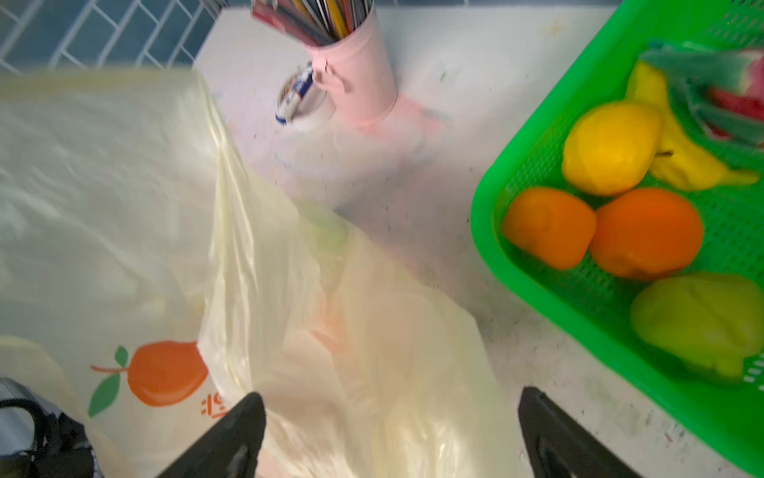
Q1. Facing the lens head-on, would the banana at pixel (687, 166) be off to your right or left?
A1. left

Q2. From the camera's view, which side of the banana at pixel (687, 166), left or right, is nearer to the gripper?
A2. left

